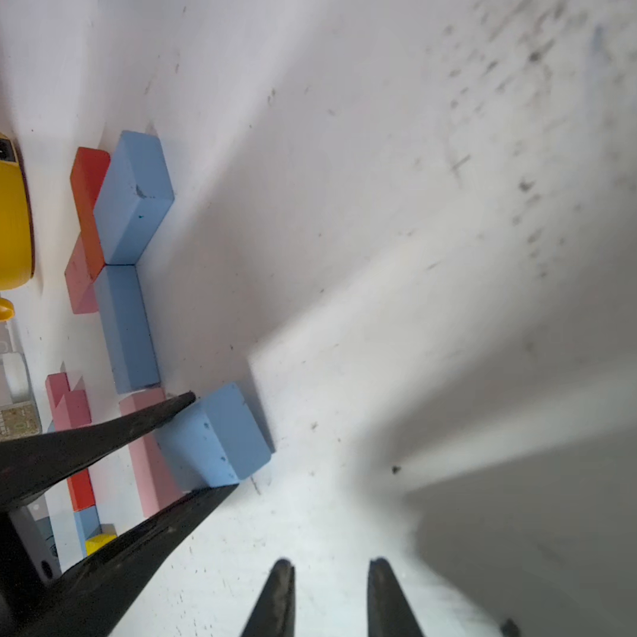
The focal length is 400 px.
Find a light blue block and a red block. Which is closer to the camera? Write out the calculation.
Light blue block: pixel (211, 443), depth: about 13.7 cm
Red block: pixel (92, 161), depth: about 21.1 cm
Compare the depths: 13.7 < 21.1
Closer: light blue block
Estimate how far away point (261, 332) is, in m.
0.135
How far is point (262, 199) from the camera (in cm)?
12.3
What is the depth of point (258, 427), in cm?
14.1
